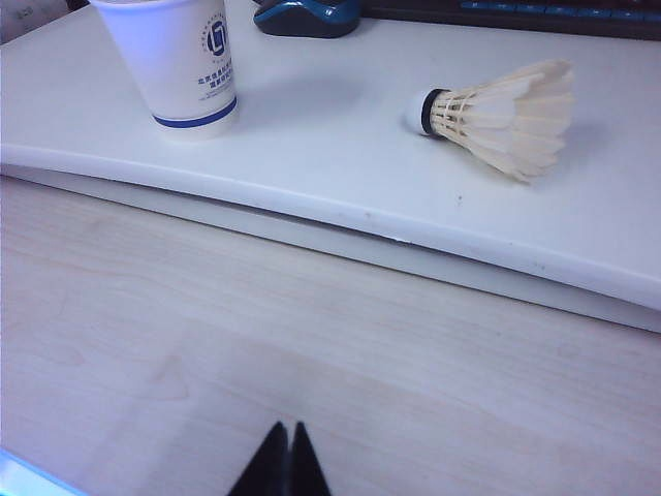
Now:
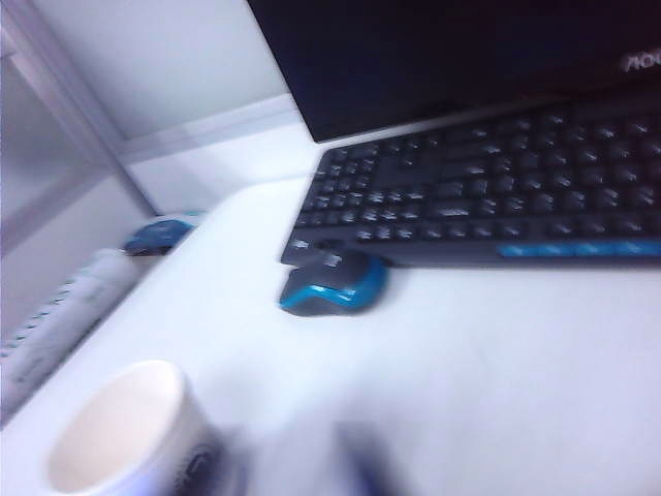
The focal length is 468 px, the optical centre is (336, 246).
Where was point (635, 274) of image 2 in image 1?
[556, 34]
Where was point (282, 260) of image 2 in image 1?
out of view
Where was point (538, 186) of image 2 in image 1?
out of view
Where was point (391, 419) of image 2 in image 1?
[360, 84]
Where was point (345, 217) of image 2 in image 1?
out of view
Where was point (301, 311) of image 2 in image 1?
[277, 26]
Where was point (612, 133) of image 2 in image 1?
out of view
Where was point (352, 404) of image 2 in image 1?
[326, 77]
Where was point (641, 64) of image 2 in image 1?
out of view
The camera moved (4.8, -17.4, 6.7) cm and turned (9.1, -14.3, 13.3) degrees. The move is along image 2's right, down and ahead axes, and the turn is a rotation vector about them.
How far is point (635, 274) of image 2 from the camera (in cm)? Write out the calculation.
Match in image 1: (556, 34)
Lens distortion: small
With the camera's turn undone = (556, 34) rotated by (-9.1, 14.3, -13.3) degrees = (642, 33)
Parallax in y = 33 - 274 = -241 px
Pixels from centre = 33 - 246 = -213 px
Depth = (focal length * move down - pixels from centre * move ahead) / parallax = (468 * (-17.4) - (-213) * 6.7) / (-241) = (-8143.2 - (-1427.1)) / (-241) = -6716.1 / (-241) = 27.9 cm
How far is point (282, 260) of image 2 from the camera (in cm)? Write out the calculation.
Match in image 1: out of view, so can't triangulate
Estimated depth ~ 44.6 cm
